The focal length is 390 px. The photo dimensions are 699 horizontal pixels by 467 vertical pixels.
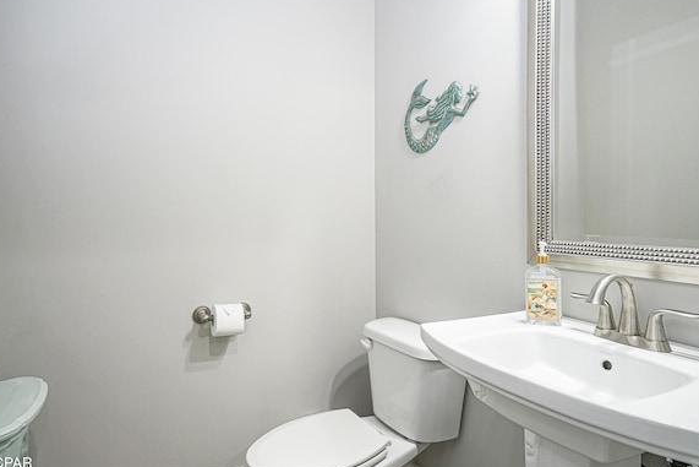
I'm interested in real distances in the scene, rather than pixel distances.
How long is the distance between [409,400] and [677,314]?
832mm

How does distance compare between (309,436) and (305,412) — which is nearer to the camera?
(309,436)

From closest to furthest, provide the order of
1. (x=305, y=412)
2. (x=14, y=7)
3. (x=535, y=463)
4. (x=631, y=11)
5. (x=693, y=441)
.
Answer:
1. (x=693, y=441)
2. (x=535, y=463)
3. (x=631, y=11)
4. (x=14, y=7)
5. (x=305, y=412)

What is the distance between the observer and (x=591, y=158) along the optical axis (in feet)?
3.62

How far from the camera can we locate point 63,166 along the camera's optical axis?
4.36 ft

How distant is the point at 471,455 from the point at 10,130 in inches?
76.2

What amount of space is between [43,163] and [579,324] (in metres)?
1.74

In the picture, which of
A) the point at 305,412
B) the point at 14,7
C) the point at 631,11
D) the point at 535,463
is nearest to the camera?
the point at 535,463

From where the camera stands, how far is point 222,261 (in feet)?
5.26

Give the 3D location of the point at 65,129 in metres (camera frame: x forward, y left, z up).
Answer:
(1.33, 0.99, 0.36)

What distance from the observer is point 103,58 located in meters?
1.38

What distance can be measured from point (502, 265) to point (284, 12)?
4.54 feet

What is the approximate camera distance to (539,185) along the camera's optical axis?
46.8 inches

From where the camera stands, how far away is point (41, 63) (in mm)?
1288

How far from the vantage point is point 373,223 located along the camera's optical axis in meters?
1.96

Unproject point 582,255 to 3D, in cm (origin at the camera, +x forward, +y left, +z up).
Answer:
(109, -63, -6)

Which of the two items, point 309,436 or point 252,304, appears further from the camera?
point 252,304

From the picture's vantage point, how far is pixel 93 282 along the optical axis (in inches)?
54.7

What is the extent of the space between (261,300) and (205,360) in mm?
322

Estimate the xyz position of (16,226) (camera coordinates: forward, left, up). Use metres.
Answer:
(1.27, 1.11, 0.02)

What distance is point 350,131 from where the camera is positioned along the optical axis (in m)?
1.88

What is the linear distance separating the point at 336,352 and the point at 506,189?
3.55ft
